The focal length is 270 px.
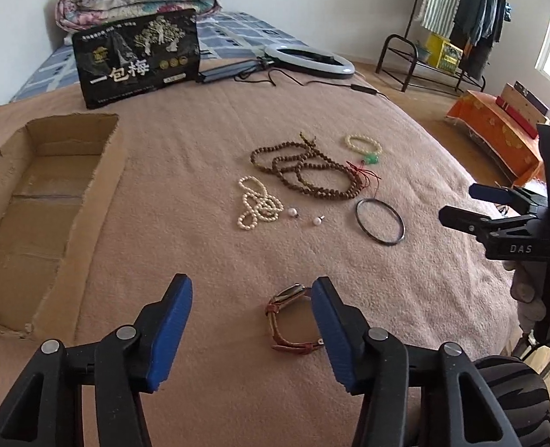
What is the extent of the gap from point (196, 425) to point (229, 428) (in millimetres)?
25

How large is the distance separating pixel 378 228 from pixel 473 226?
0.13 metres

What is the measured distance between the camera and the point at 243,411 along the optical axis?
0.17 meters

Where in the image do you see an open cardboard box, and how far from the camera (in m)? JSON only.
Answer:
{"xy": [29, 216], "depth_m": 0.211}

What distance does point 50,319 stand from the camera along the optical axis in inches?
5.04

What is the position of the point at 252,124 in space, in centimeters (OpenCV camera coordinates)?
(-3.3, -14.9, 38.9)

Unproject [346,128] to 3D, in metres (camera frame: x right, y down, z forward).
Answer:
(0.124, -0.161, 0.431)

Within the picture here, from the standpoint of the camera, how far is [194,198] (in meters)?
0.28

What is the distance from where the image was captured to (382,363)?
2.57 inches

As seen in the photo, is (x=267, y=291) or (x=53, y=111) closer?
(x=267, y=291)

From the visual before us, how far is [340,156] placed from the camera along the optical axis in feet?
1.23

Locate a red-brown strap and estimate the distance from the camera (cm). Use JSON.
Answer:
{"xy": [287, 322], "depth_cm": 21.7}

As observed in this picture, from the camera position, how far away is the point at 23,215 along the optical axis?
0.21 m

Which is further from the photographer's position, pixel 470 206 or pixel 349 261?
pixel 470 206

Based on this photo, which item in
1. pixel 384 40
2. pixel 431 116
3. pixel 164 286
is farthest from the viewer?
pixel 384 40

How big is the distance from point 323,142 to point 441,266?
24.3cm

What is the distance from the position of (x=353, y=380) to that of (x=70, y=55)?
112.5cm

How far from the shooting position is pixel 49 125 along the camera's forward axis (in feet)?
0.79

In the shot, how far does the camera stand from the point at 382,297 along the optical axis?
247 mm
